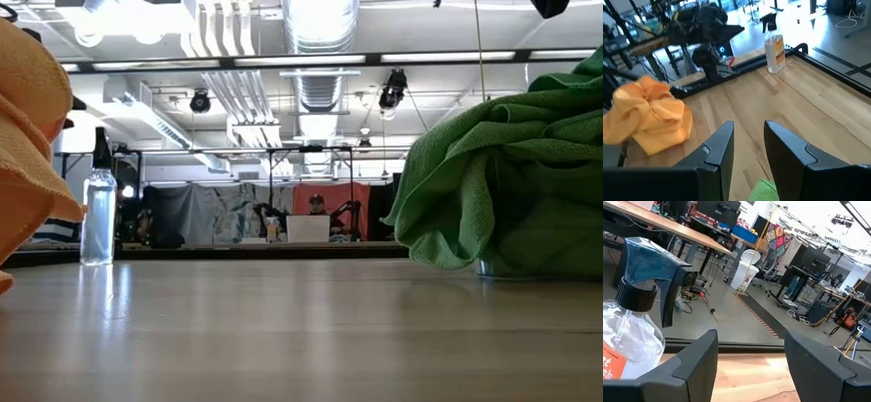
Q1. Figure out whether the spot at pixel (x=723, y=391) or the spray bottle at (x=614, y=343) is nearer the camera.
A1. That would be the spray bottle at (x=614, y=343).

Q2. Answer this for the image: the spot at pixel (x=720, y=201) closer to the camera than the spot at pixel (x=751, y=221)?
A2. yep

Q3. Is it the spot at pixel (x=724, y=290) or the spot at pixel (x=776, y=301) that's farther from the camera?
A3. The spot at pixel (x=776, y=301), it's more distant.

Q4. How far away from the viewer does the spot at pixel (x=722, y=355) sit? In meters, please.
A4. Depth: 0.47m.

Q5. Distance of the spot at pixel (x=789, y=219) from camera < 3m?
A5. nope

